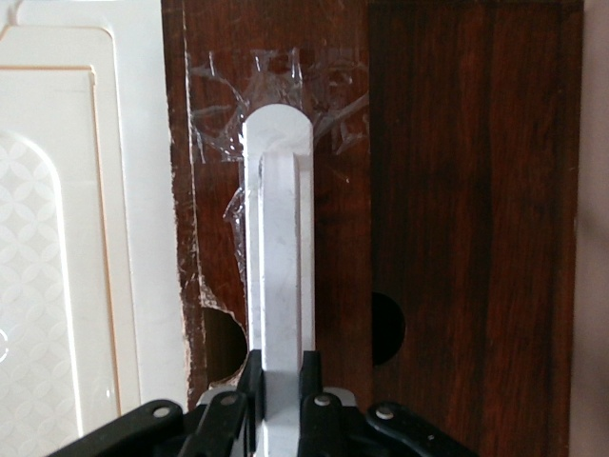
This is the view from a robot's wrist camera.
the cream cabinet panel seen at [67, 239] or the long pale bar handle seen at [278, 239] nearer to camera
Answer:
the long pale bar handle
